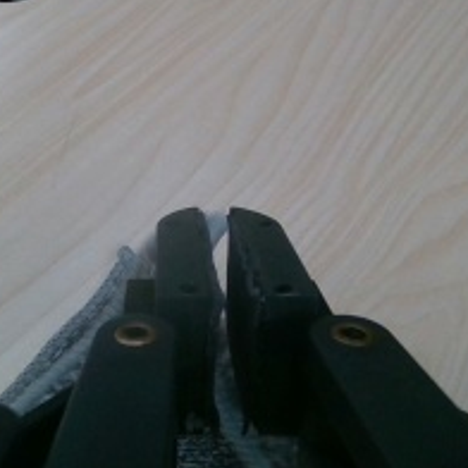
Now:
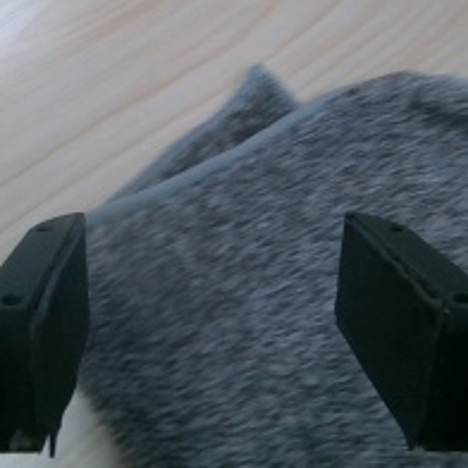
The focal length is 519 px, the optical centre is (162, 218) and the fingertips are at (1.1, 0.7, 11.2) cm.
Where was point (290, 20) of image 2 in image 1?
[160, 185]
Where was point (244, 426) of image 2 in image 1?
out of view
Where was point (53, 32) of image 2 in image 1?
out of view
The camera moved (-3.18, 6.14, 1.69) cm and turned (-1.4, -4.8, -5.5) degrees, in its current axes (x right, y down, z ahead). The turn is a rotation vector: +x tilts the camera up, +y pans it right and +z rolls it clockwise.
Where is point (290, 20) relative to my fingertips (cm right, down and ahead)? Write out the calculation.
Same point in image 1: (160, 185)
Lens distortion: small
Corrected for the turn = (160, 185) rotated by (1.4, 4.8, 5.5) degrees = (207, 174)
Parallax in y = 174 - 20 = 154 px
Pixels from centre = 174 - 218 = -44 px
Depth = (focal length * move down - pixels from centre * move ahead) / parallax = (519 * 6.14 - (-44) * 1.69) / 154 = (3186.66 - (-74.36)) / 154 = 3261.02 / 154 = 21.2 cm
Right of the camera = (x - centre x) * depth / focal length = (290 - 162) * 21.2 / 519 = 5.2 cm
Down from the camera = (y - centre y) * depth / focal length = (20 - 218) * 21.2 / 519 = -8.1 cm
Offset = (right, down, depth) - fingertips = (5.2, -8.1, 21.2) - (1.1, 0.7, 11.2) = (4.1, -8.8, 10.0) cm
Between the fingers? no
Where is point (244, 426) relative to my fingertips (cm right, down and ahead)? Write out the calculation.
Same point in image 1: out of view, so can't triangulate
Estimated depth ≈ 13.8 cm
Right of the camera = (x - centre x) * depth / focal length = (244 - 162) * 13.8 / 519 = 2.2 cm
Down from the camera = (y - centre y) * depth / focal length = (426 - 218) * 13.8 / 519 = 5.5 cm
Offset = (right, down, depth) - fingertips = (2.2, 5.5, 13.8) - (1.1, 0.7, 11.2) = (1.1, 4.8, 2.6) cm
Between the fingers? no
